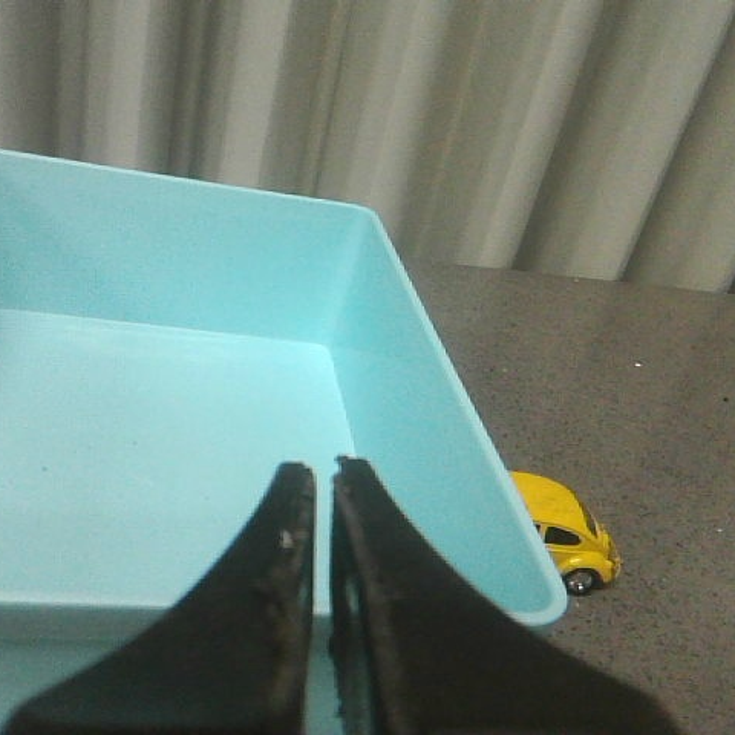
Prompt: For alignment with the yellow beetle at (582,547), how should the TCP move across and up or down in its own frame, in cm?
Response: 12 cm right, 14 cm down

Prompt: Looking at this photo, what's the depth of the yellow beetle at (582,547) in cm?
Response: 35 cm

